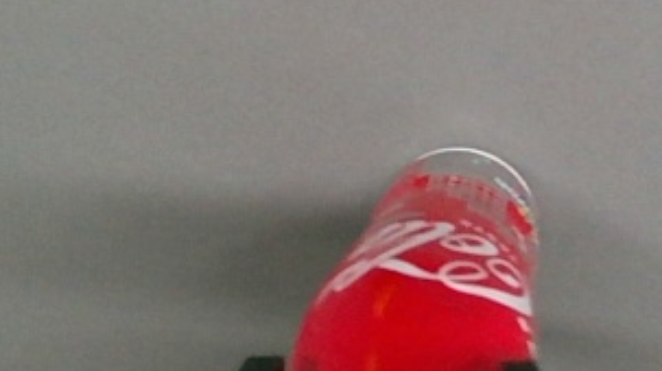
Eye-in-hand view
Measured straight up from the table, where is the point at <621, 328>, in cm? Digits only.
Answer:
0.0
